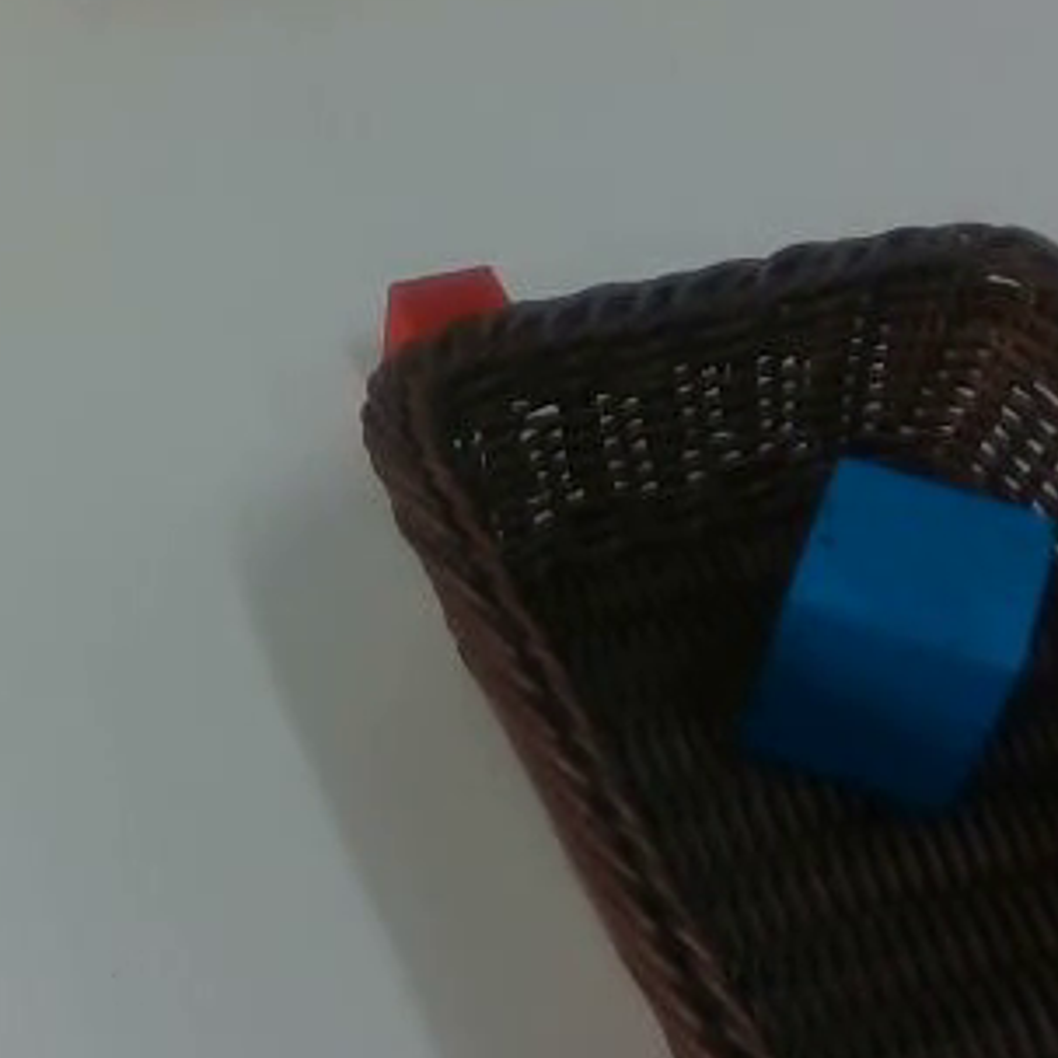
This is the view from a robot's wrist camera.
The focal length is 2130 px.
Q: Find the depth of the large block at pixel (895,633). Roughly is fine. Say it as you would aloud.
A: Eighteen inches
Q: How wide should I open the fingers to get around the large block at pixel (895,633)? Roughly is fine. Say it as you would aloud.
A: Two inches
